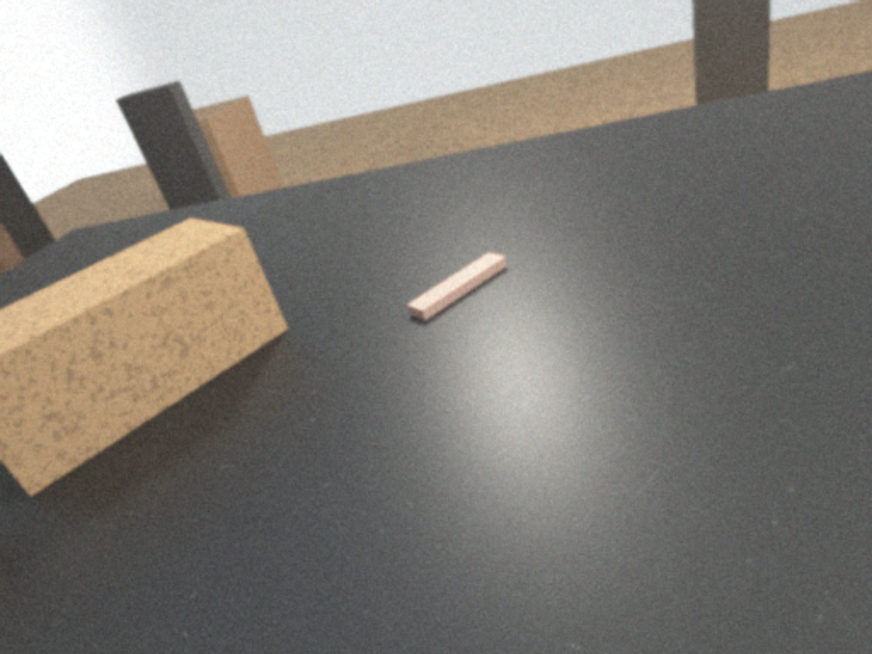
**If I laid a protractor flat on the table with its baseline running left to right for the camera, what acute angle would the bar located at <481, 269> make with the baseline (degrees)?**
41

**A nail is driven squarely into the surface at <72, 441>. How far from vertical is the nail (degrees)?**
90

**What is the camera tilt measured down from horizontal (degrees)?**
30

